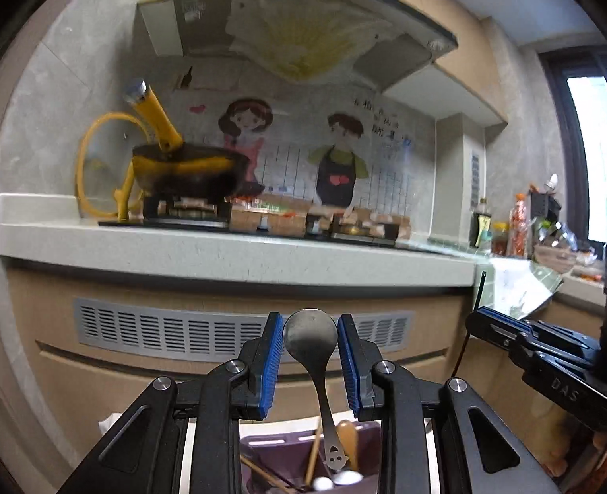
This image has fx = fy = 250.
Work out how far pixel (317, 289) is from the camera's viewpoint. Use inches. 13.8
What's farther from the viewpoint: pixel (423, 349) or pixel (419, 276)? pixel (423, 349)
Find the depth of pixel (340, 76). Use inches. 32.4
